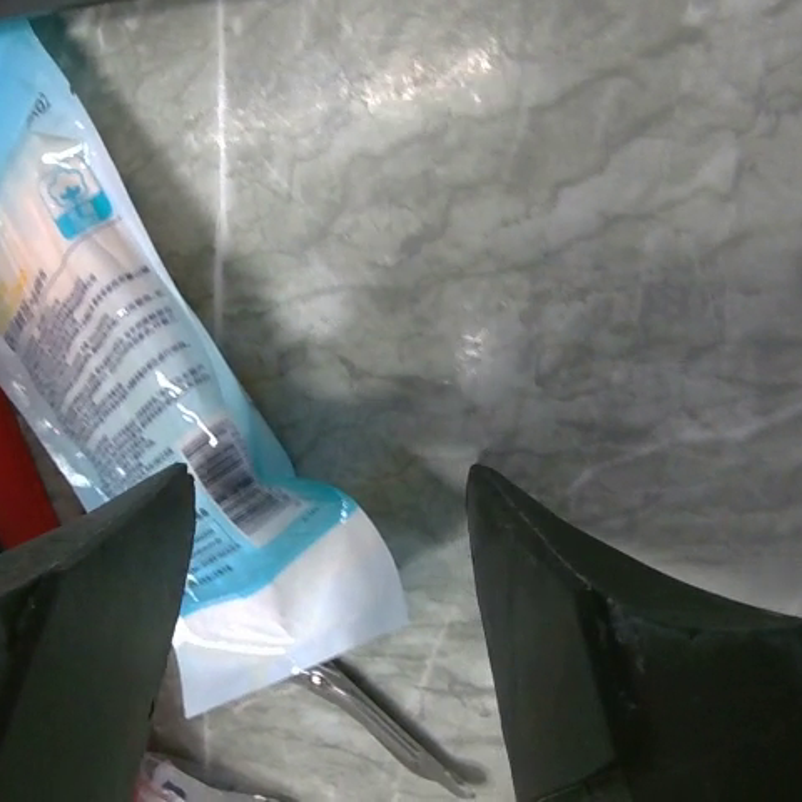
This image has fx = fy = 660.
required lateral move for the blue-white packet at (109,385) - Left
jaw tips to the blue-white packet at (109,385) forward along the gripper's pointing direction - 2.2 cm
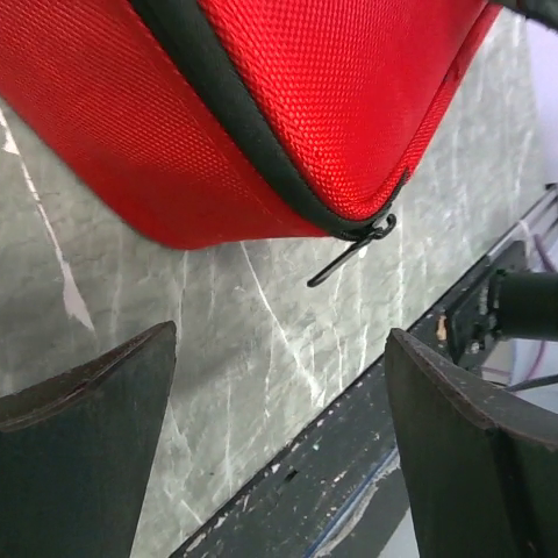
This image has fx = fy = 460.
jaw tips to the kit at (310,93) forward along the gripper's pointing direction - 1.9 cm
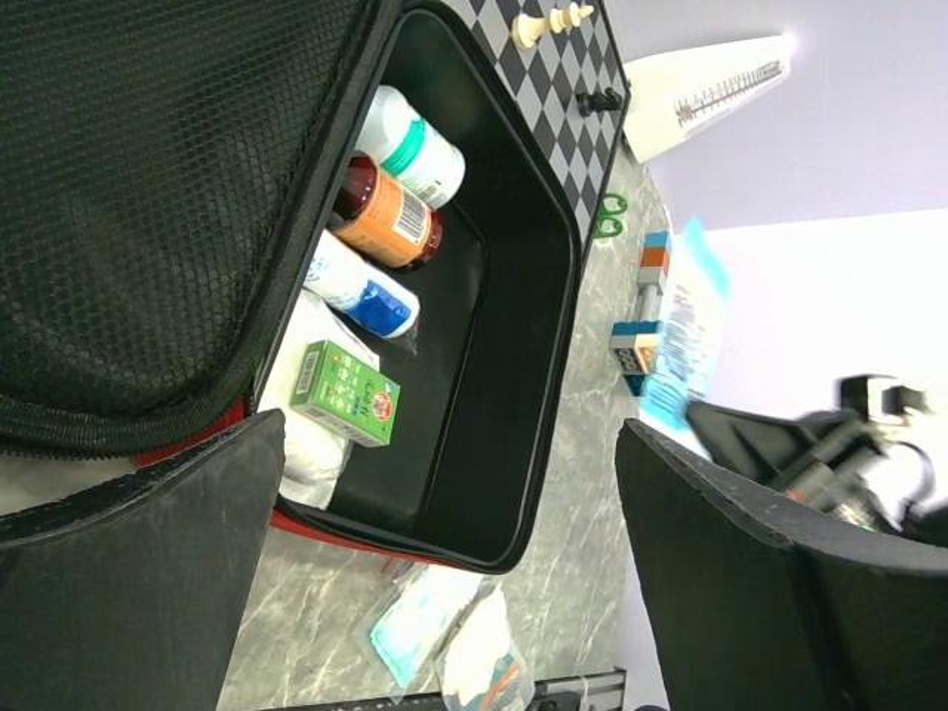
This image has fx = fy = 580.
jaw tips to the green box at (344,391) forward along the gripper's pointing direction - 8.8 cm
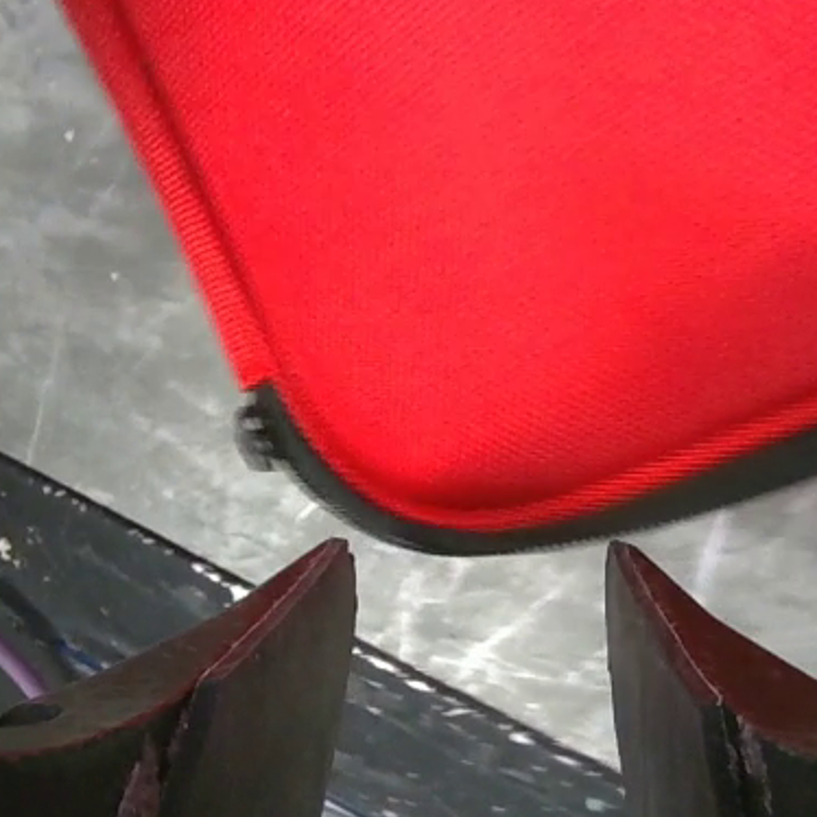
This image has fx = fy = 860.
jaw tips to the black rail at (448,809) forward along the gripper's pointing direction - 1.3 cm
